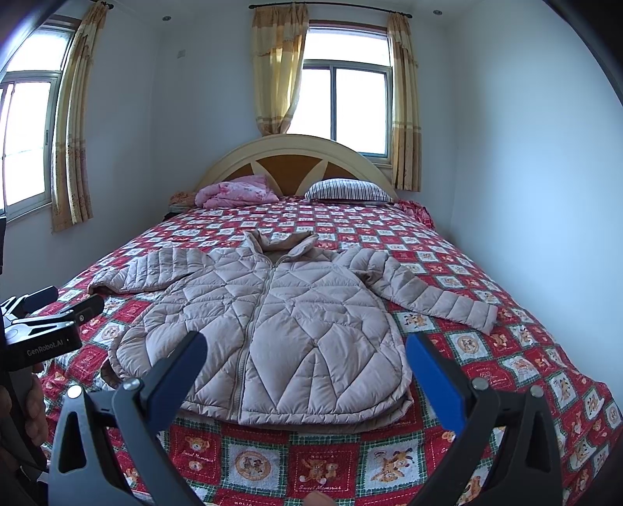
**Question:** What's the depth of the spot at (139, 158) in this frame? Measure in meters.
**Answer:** 1.544m

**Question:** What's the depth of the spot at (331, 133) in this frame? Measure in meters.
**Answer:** 1.705m

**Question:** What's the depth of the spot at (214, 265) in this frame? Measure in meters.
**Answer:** 0.556m

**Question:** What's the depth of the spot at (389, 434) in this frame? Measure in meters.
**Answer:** 0.224m

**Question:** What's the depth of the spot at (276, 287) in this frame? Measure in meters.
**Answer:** 0.444m

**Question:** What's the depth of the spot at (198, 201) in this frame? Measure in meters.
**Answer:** 1.441m

